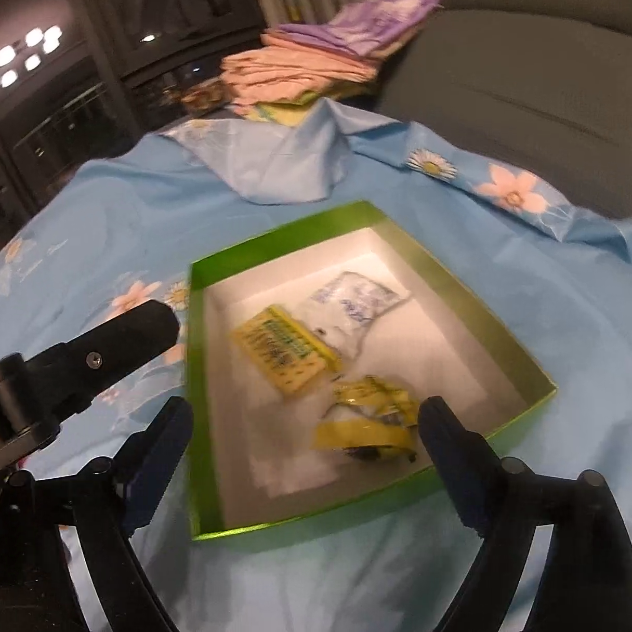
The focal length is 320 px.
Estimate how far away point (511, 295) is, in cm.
26.6
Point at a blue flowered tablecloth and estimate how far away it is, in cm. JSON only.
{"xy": [102, 227], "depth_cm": 55.6}
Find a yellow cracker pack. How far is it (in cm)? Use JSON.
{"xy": [284, 352], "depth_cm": 26.7}
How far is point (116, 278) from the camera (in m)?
0.517
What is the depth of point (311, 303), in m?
0.289
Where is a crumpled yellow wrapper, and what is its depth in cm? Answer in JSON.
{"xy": [367, 424], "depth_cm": 17.1}
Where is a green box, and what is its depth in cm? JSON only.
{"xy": [198, 352], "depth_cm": 23.9}
